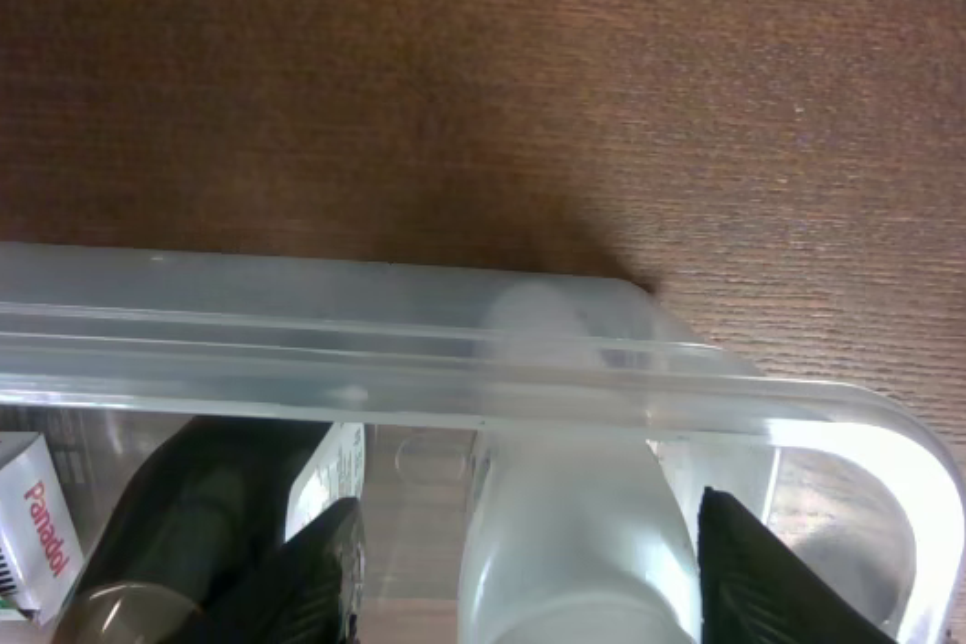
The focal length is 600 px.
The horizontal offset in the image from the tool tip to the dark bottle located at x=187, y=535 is 2.1 in to the left.
